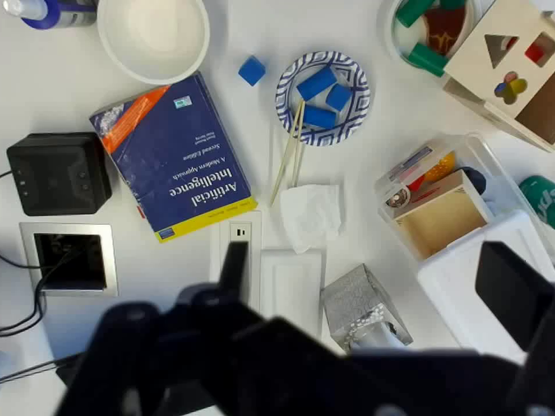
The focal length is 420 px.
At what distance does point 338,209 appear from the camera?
78.7 centimetres

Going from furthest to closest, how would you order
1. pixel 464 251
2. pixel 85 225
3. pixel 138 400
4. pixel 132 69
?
1. pixel 85 225
2. pixel 464 251
3. pixel 132 69
4. pixel 138 400

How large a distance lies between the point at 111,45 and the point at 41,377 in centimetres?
74.1

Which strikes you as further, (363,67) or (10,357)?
(10,357)

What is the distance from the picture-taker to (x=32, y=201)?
26.56 inches

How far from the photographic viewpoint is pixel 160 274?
2.749 feet

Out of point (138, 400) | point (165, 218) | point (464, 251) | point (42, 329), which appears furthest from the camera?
point (42, 329)

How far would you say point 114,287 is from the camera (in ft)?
2.772

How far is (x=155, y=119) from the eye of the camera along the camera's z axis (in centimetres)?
66.4

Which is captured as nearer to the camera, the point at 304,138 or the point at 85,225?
the point at 304,138

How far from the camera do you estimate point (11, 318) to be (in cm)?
86.6

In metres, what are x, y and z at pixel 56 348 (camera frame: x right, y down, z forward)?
(-0.468, 0.297, 0.904)

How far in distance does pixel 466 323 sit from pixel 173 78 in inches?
24.60

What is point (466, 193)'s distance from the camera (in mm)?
711

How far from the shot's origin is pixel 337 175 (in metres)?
0.767

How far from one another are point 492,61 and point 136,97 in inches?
20.30

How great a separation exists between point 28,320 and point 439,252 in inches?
31.91

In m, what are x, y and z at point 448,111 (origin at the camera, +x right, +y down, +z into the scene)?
(0.293, -0.166, 0.725)

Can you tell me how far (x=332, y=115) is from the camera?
700mm

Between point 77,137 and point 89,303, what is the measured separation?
0.356 m

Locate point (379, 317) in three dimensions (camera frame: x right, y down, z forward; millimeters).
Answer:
(182, 195, 753)

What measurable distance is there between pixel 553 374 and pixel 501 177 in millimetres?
745
